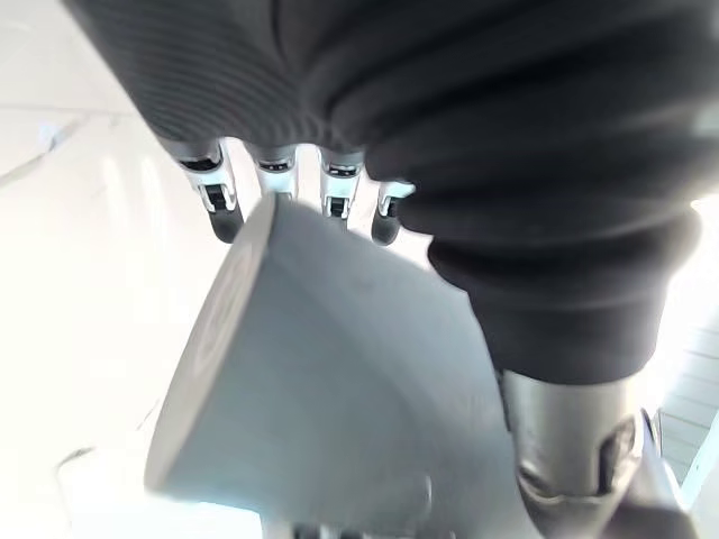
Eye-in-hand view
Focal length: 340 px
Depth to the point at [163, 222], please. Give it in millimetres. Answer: From the viewpoint of this photo, the point at [163, 222] is 588 millimetres away.
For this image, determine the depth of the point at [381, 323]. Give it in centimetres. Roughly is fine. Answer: The estimated depth of the point at [381, 323] from the camera is 8 centimetres.
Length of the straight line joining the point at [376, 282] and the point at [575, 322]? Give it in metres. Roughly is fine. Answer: The point at [575, 322] lies at a distance from the point at [376, 282] of about 0.04 metres.
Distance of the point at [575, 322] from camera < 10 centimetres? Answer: Yep.
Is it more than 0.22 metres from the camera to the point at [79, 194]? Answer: Yep.
